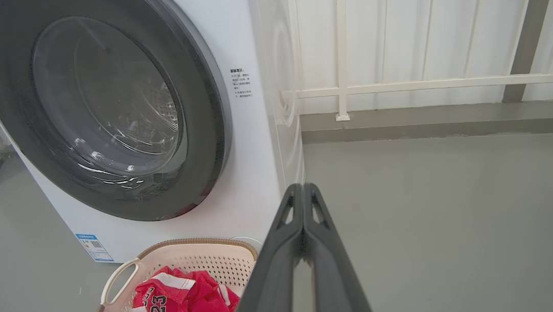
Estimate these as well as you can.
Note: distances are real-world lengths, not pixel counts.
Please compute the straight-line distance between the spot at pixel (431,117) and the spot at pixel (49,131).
1.469 m
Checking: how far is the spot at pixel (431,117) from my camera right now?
1.262 m
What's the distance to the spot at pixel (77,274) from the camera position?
0.758 m
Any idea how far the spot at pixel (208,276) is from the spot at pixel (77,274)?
0.498 m
